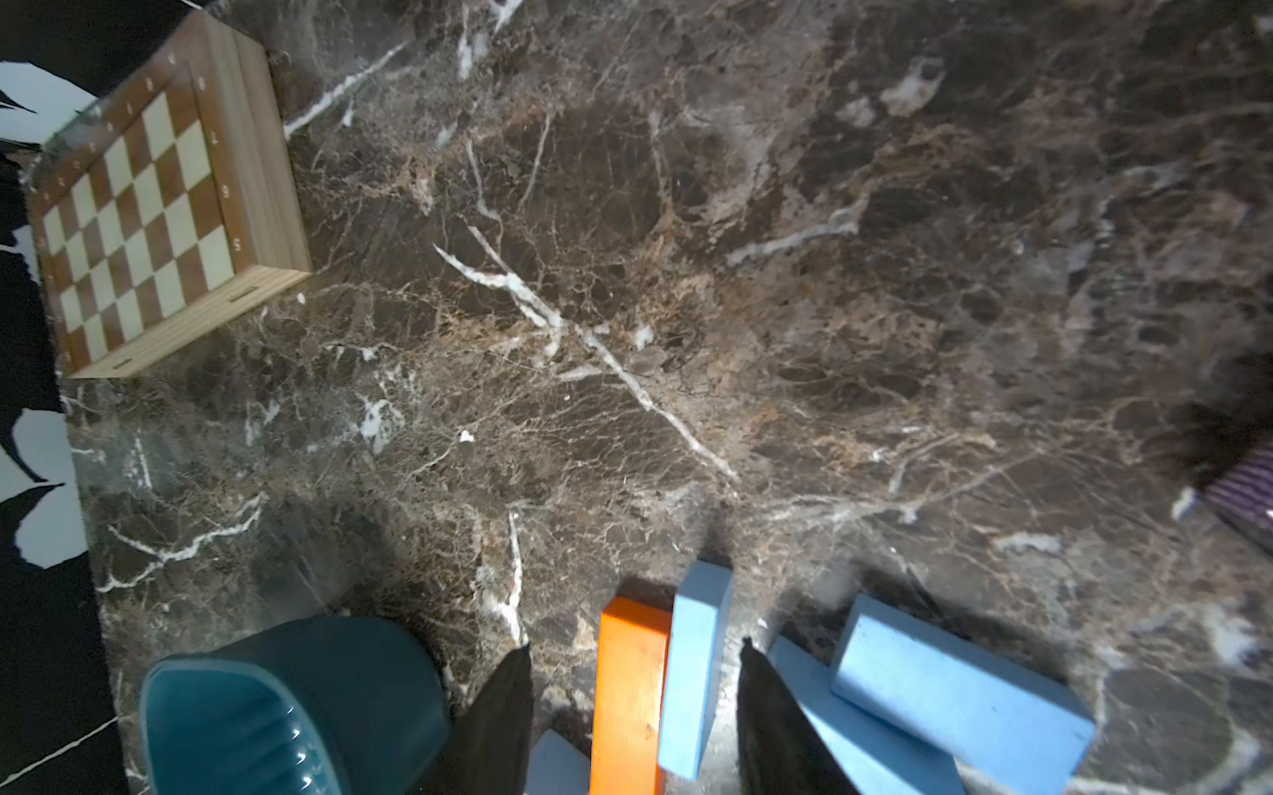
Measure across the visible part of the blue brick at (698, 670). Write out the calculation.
Physical span ≈ 1.8 cm
Edges: (666, 666), (718, 673)
Span in pixels = √((718 − 666)² + (673 − 666)²) = 52 px
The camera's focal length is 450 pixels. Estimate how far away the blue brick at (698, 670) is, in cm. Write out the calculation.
Distance from the camera = focal length × physical span ÷ span in pixels = 450 × 1.8 ÷ 52 = 15.6 cm
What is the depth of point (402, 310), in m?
0.225
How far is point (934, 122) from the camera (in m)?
0.134
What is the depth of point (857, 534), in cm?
15.2
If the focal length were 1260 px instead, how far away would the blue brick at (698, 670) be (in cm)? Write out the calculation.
Distance from the camera = focal length × physical span ÷ span in pixels = 1260 × 1.8 ÷ 52 = 43.6 cm
